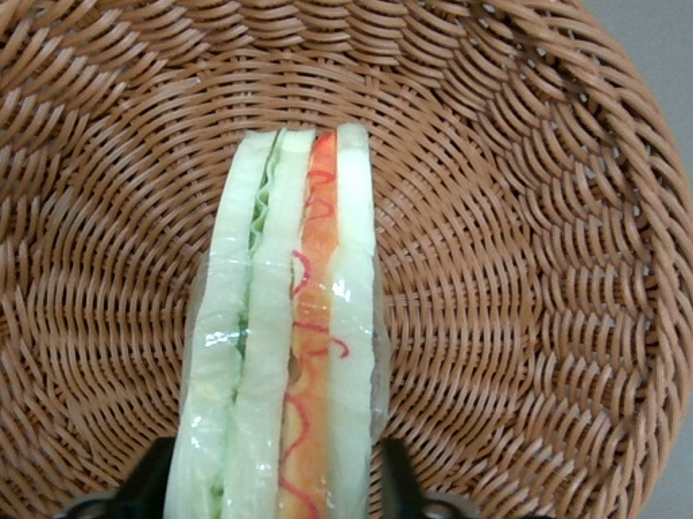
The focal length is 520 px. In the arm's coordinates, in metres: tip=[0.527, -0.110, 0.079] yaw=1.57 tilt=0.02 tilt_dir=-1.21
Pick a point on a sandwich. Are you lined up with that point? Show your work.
Sandwich: at (285, 382)
Going straight down, the gripper lands at: (283, 461)
Error right in the picture ≈ 0.004 m
Error up in the picture ≈ 0.035 m
Picture right, in the arm's axes = (cos(yaw), sin(yaw)) = (cos(1.57), sin(1.57)) = (0.001, 1.000)
Picture up, in the arm's axes = (-sin(yaw), cos(yaw)) = (-1.000, 0.001)
Move = error right * picture right + error up * picture up = 0.004 * (0.001, 1.000) + 0.035 * (-1.000, 0.001) = (-0.035, 0.004) m
Target = tip + move = (0.527, -0.110) + (-0.035, 0.004) = (0.492, -0.106) m
Distance to move = sqrt((-0.035)^2 + 0.004^2) = 0.035 m
Lined up (within 0.02 m)? 0.035 >= 0.02, so no
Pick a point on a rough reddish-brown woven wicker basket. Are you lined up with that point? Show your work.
Rough reddish-brown woven wicker basket: at (535, 232)
Going straight down, the gripper lands at: (283, 461)
Error right in the picture ≈ 0.100 m
Error up in the picture ≈ 0.067 m
Picture right, in the arm's axes = (cos(yaw), sin(yaw)) = (cos(1.57), sin(1.57)) = (0.001, 1.000)
Picture up, in the arm's axes = (-sin(yaw), cos(yaw)) = (-1.000, 0.001)
Move = error right * picture right + error up * picture up = 0.100 * (0.001, 1.000) + 0.067 * (-1.000, 0.001) = (-0.067, 0.100) m
Target = tip + move = (0.527, -0.110) + (-0.067, 0.100) = (0.460, -0.010) m
Distance to move = sqrt((-0.067)^2 + 0.100^2) = 0.120 m
Lined up (within 0.02 m)? 0.120 >= 0.02, so no
